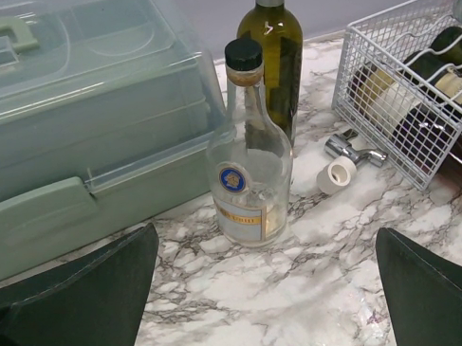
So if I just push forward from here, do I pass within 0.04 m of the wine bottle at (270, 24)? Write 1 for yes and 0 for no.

0

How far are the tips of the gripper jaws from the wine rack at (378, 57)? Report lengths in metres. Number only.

0.402

